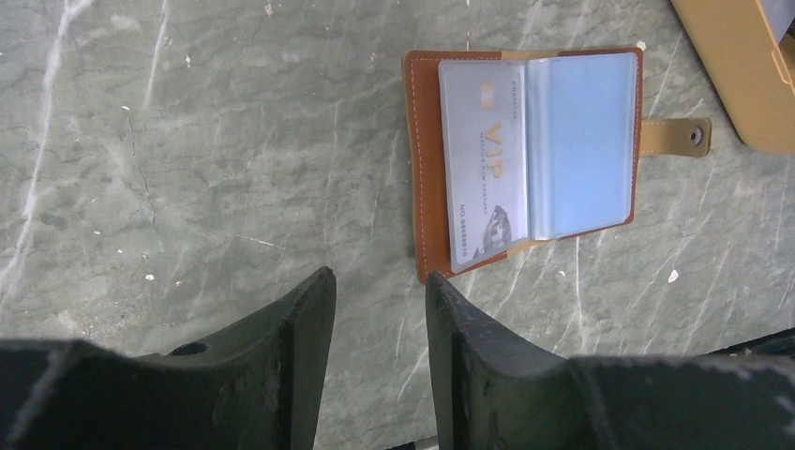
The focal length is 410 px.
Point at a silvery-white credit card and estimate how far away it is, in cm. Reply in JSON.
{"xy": [481, 84], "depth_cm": 18.1}
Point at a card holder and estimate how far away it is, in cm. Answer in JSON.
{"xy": [677, 136], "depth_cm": 22.8}
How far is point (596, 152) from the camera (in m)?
0.222
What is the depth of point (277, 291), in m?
0.189
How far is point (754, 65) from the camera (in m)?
0.226
